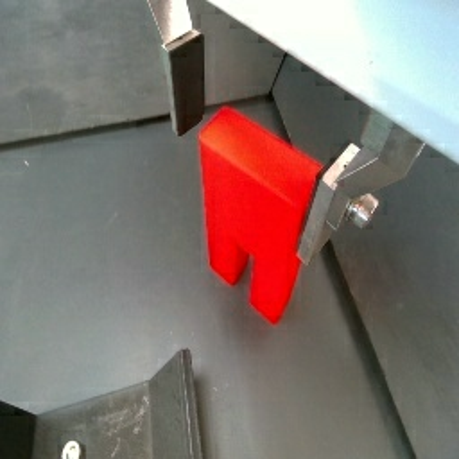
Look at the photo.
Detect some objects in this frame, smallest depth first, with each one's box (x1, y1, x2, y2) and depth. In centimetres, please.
1. gray metal bracket: [298, 111, 425, 265]; 10.8 cm
2. gray metal bracket: [147, 0, 204, 136]; 14.2 cm

